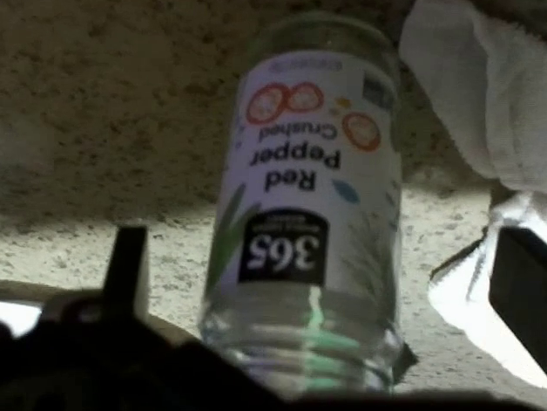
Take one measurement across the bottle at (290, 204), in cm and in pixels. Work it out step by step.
Actual size ≈ 4.4 cm
Endpoints: (219, 206), (399, 202)
Size in pixels = sqrt((399 - 219)^2 + (206 - 202)^2) = 180 px
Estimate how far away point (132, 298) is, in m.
0.125
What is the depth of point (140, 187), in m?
0.277
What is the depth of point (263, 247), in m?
0.143
